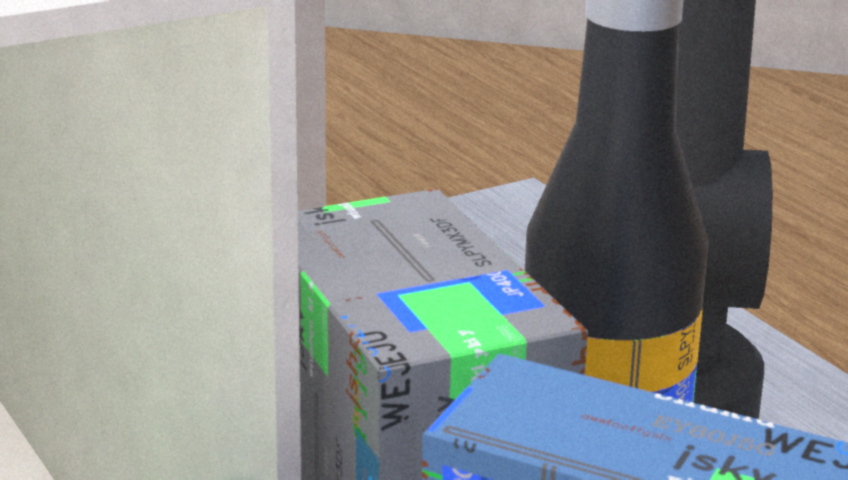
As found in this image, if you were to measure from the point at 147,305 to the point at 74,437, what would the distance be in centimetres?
12.4

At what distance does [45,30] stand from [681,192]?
0.242 m

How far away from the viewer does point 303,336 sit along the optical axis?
19.29 inches

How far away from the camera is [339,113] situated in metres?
3.493

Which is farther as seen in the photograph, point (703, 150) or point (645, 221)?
point (703, 150)

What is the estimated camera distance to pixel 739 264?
0.669m

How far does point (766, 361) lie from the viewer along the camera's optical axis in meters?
0.787

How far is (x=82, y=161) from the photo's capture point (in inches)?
22.12

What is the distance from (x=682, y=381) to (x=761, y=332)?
0.240 meters

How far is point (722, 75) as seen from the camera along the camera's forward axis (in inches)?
26.03

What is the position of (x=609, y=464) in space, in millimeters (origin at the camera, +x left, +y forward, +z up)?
(-38, 365, -47)

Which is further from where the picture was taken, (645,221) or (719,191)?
(719,191)

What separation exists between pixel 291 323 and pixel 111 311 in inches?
5.30

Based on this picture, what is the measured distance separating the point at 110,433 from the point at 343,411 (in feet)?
0.512

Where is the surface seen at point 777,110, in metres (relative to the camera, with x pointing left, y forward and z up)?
(-0.714, 3.554, 0.262)

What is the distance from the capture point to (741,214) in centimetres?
66.7

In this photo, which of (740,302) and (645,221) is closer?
(645,221)

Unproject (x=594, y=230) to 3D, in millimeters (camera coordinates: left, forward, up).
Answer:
(-54, 555, 3)

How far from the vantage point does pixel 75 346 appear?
61.3cm

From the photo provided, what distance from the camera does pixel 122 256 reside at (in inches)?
21.48

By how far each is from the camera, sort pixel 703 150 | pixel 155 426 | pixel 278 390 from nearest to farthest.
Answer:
pixel 278 390 → pixel 155 426 → pixel 703 150

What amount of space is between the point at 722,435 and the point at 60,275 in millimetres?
304

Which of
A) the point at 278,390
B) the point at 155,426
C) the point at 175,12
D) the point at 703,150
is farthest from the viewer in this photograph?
the point at 703,150
